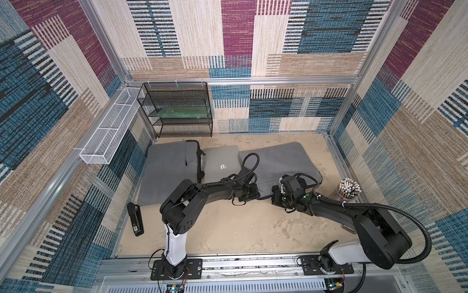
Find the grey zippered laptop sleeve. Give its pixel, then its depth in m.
(185, 159), 1.075 m
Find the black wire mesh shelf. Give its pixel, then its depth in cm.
(183, 112), 95.5 cm
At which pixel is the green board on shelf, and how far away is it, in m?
(183, 112), 0.955 m
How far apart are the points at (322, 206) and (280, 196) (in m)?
0.242
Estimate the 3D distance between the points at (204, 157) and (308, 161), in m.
0.608
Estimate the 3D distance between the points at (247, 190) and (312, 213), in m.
0.284
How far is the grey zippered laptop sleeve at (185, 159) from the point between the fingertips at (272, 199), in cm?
53.4
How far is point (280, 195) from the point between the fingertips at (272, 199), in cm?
10.4
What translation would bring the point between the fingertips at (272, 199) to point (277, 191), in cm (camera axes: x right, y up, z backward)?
0.5, 5.9, 9.2
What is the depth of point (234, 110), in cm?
113.7
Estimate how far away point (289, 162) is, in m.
1.066
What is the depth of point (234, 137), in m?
1.214
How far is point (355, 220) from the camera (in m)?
0.463
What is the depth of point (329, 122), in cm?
121.2
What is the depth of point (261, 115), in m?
1.173
